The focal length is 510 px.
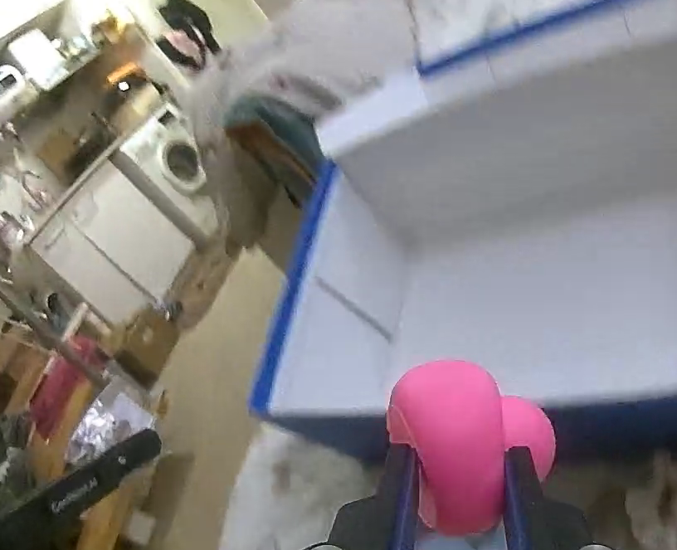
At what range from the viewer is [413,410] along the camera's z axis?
0.372ft

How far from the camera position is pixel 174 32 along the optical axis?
3137mm

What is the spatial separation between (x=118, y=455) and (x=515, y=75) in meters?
0.34

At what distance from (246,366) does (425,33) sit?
1204 mm

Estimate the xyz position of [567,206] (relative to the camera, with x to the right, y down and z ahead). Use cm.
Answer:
(17.7, -5.8, 37.0)

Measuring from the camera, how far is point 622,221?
327mm

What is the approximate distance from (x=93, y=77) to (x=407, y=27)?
9.613 feet

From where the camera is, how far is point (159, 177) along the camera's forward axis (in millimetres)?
2940

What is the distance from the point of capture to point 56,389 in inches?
73.08

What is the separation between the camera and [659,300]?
276 mm

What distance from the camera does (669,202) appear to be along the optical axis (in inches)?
12.06

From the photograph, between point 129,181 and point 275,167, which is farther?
point 129,181

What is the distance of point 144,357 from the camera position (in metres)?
2.20

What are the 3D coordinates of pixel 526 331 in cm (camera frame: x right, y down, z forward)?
(13.0, 3.9, 33.6)

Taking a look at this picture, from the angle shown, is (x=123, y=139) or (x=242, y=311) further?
(x=123, y=139)

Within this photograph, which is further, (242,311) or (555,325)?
(242,311)

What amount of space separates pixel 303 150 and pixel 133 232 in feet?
7.66

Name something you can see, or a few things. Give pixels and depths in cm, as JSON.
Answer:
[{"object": "pink rubber toy", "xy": [457, 455], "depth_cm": 10.7}]
